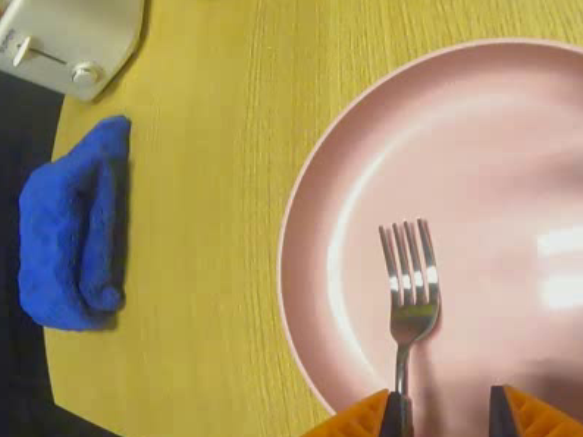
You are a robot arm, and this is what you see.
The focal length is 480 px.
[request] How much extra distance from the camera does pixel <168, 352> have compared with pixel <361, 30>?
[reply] 7.3 cm
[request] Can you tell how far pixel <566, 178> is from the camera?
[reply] 17.3 cm
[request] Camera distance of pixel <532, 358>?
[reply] 17.3 cm
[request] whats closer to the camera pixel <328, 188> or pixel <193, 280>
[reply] pixel <328, 188>
